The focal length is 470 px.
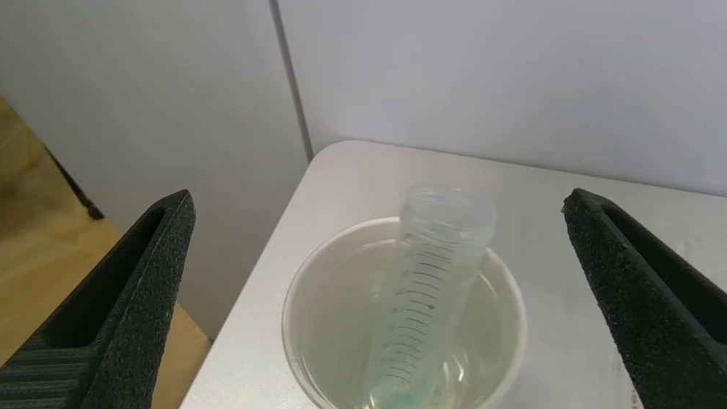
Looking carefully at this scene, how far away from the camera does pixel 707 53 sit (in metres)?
0.232

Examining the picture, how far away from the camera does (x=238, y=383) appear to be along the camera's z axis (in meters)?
0.256

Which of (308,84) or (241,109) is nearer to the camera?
(308,84)

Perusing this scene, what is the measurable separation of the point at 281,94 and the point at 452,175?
14.0 cm

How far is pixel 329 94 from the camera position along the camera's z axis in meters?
0.336

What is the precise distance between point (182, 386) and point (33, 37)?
0.846m

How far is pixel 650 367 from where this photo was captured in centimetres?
8.7

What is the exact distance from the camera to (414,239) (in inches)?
7.49

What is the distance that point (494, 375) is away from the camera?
14.7 centimetres

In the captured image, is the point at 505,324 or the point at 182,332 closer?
the point at 505,324

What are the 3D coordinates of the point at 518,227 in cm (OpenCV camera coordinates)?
(9.8, 1.5, 30.1)

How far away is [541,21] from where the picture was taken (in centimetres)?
24.7

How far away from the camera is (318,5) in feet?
0.932

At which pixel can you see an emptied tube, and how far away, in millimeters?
(422,308), 175 millimeters

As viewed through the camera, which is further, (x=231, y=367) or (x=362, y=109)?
(x=362, y=109)

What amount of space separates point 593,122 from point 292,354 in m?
0.223

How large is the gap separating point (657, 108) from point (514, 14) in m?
0.095

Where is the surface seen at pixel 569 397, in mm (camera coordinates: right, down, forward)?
(102, 95, 233)
